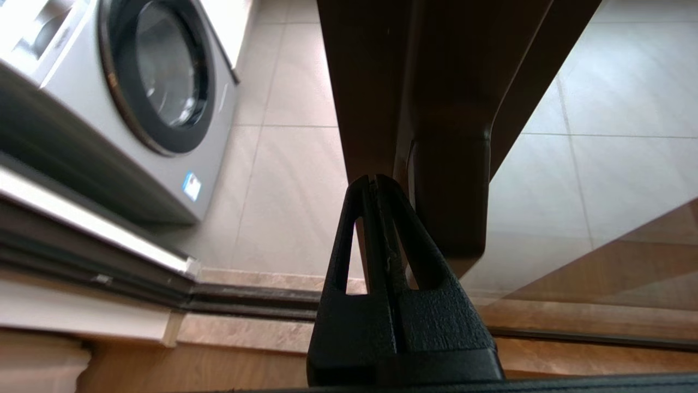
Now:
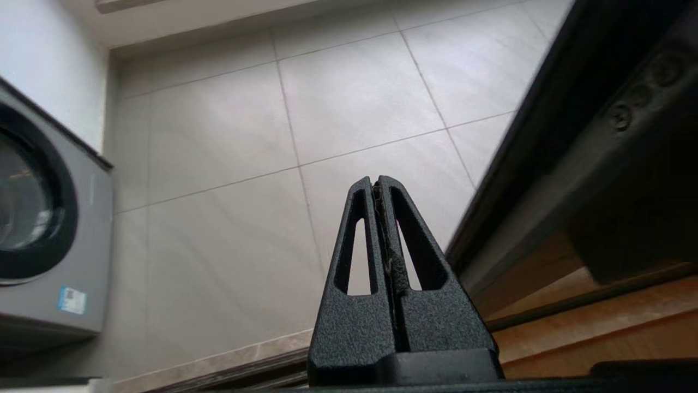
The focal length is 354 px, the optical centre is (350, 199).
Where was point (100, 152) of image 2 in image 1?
[234, 66]
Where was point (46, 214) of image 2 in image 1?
[192, 102]
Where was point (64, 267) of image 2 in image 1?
[192, 156]
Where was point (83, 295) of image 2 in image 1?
[199, 184]
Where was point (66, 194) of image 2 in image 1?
[210, 90]
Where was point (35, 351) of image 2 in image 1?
[150, 219]
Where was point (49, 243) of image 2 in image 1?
[191, 130]
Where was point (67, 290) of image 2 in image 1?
[191, 175]
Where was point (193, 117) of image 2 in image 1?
[320, 57]
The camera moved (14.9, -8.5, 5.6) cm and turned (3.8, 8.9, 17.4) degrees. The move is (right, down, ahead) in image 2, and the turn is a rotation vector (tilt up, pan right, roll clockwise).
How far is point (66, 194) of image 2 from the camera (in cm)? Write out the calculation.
Same point in image 1: (210, 90)
Lens distortion: small
Without the rotation = (210, 90) rotated by (-3.8, -8.9, -17.4) degrees = (120, 165)
Parallax in x = 120 - 66 = 54 px
Pixels from centre = 120 - 350 = -230 px
Depth = (focal length * move right - pixels from centre * move ahead) / parallax = (354 * 14.9 - (-230) * 5.6) / 54 = (5274.6 - (-1288)) / 54 = 6562.6 / 54 = 121.5 cm
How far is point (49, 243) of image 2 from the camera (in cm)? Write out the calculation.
Same point in image 1: (191, 130)
Lens distortion: small
Without the rotation = (191, 130) rotated by (-3.8, -8.9, -17.4) degrees = (110, 212)
Parallax in x = 110 - 49 = 61 px
Pixels from centre = 110 - 350 = -240 px
Depth = (focal length * move right - pixels from centre * move ahead) / parallax = (354 * 14.9 - (-240) * 5.6) / 61 = (5274.6 - (-1344)) / 61 = 6618.6 / 61 = 108.5 cm
